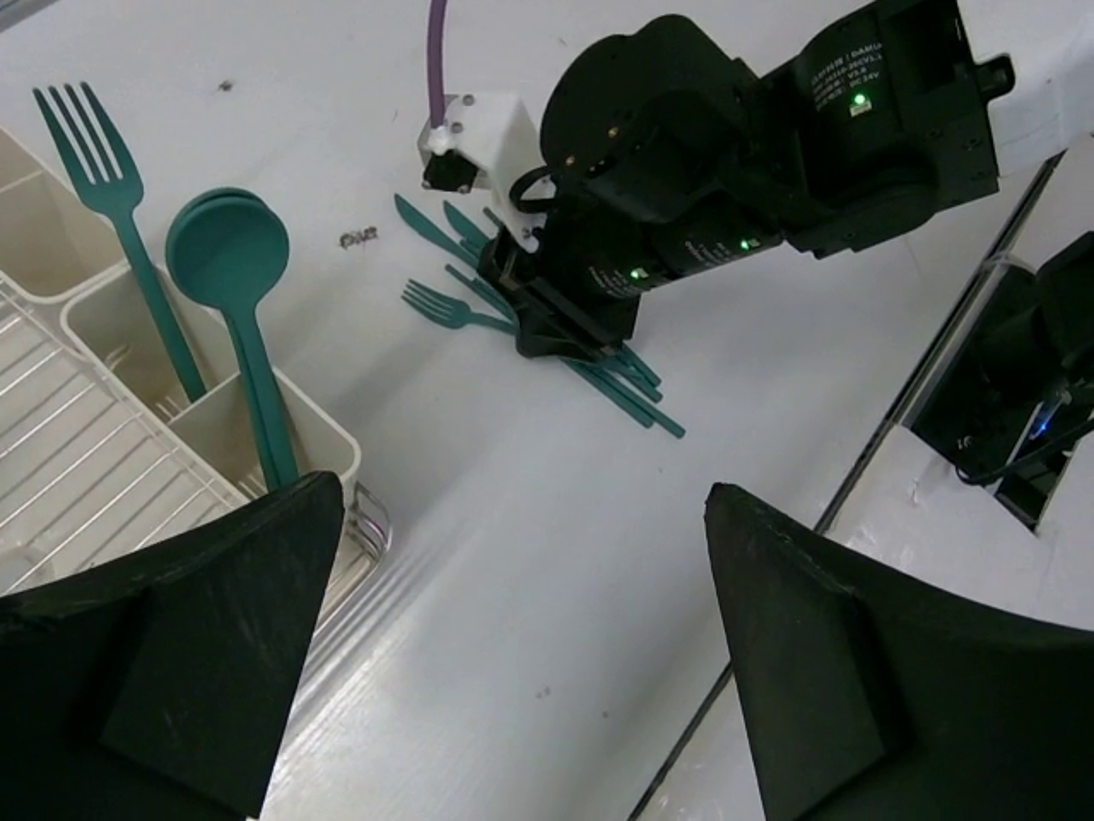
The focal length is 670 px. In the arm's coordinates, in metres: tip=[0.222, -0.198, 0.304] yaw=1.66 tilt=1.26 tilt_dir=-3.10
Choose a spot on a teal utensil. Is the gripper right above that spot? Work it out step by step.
Teal utensil: at (111, 189)
Spot straight below the gripper: (468, 614)
Error right in the image: about -0.151 m
Error up in the image: about 0.132 m
Image right, in the arm's axes = (cos(yaw), sin(yaw)) = (cos(1.66), sin(1.66)) = (-0.089, 0.996)
Image up, in the arm's axes = (-sin(yaw), cos(yaw)) = (-0.996, -0.089)
Move = error right * image right + error up * image up = -0.151 * (-0.089, 0.996) + 0.132 * (-0.996, -0.089) = (-0.118, -0.162) m
Goal = tip + move = (0.222, -0.198) + (-0.118, -0.162) = (0.104, -0.360) m
Distance to move = sqrt((-0.118)^2 + (-0.162)^2) = 0.200 m
Lined up (within 0.02 m)? 0.200 >= 0.02, so no
